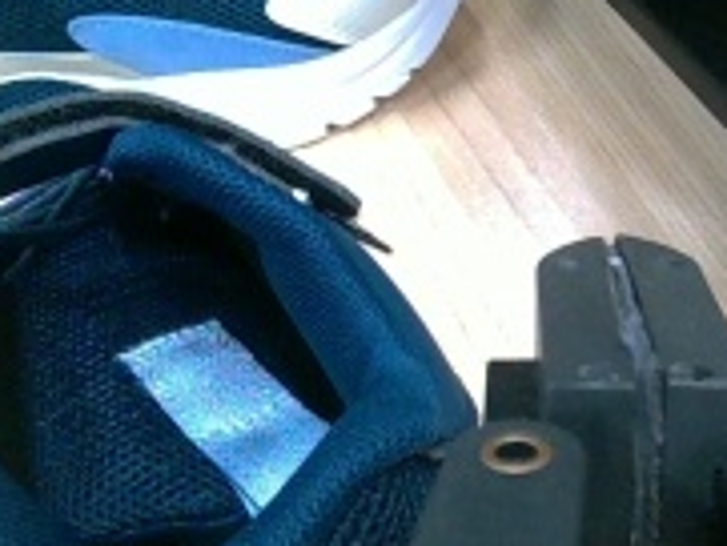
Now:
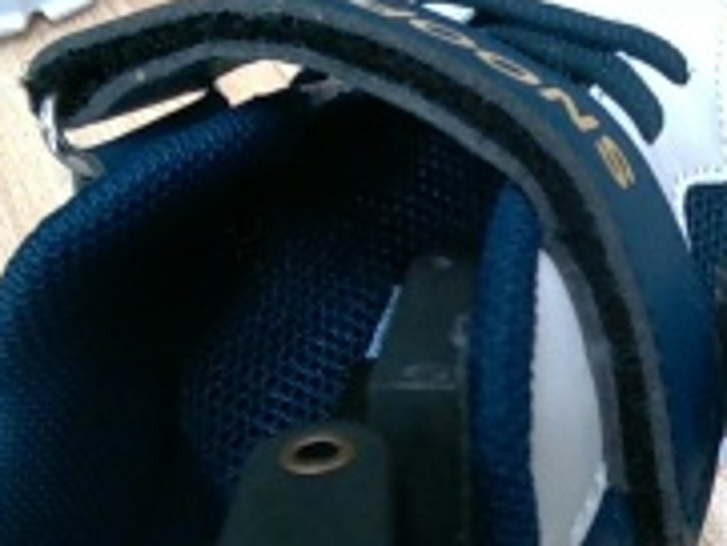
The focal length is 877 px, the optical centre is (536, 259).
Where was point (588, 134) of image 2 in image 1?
moved
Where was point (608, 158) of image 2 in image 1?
moved
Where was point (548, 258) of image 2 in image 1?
moved
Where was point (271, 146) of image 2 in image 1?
moved
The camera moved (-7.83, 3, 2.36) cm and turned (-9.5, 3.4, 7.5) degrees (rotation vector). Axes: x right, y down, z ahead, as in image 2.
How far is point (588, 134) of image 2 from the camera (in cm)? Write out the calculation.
Match in image 1: it moved, so can't triangulate
Depth by eye ≈ 7.3 cm
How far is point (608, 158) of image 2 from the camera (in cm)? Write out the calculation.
Match in image 1: it moved, so can't triangulate
Depth by eye ≈ 7.3 cm
